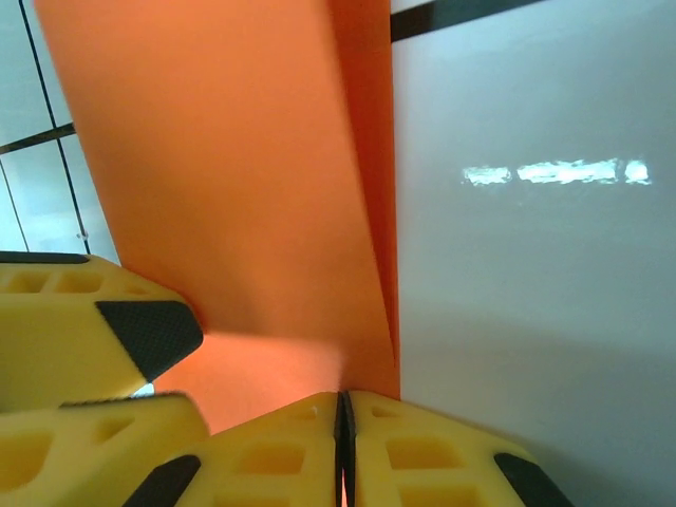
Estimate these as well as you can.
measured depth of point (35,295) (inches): 3.9
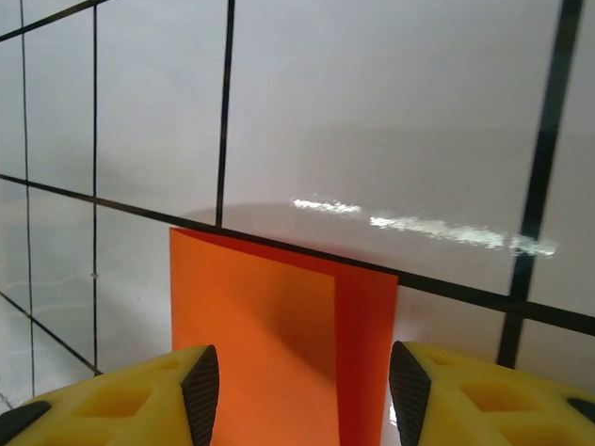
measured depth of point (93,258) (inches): 8.1
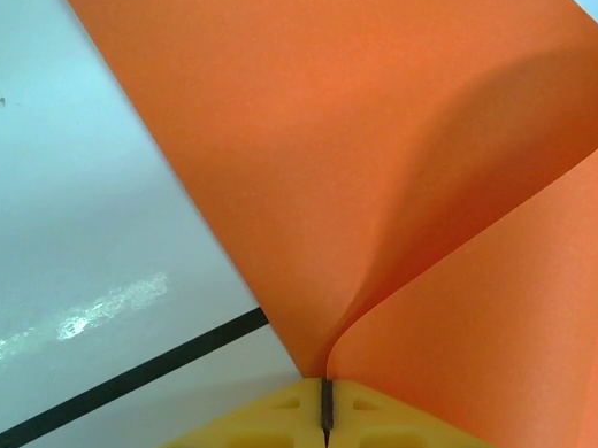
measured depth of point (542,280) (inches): 3.4
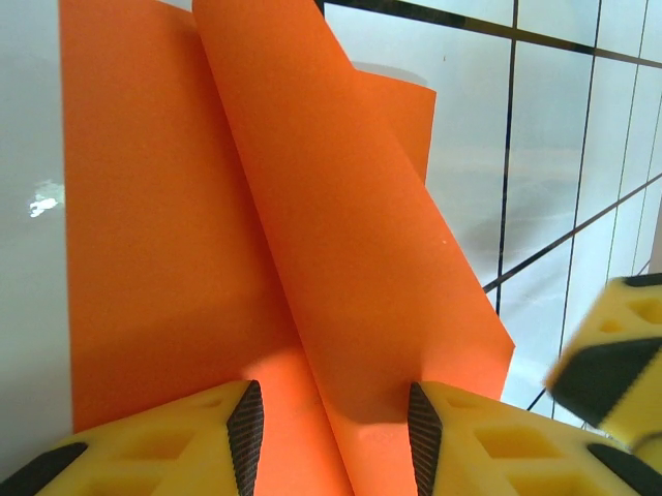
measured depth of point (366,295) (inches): 3.4
